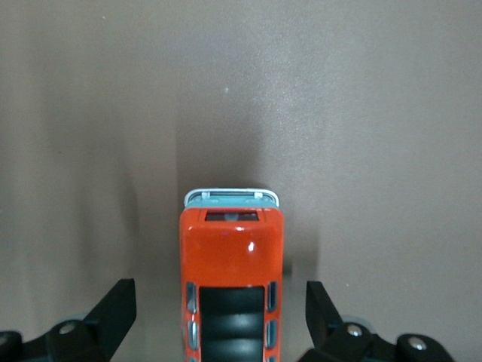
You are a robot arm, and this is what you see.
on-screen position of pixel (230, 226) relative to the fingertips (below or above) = above
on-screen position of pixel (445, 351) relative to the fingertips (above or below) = below
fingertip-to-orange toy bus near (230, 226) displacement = right 5 mm / up 47 mm / back 40 mm
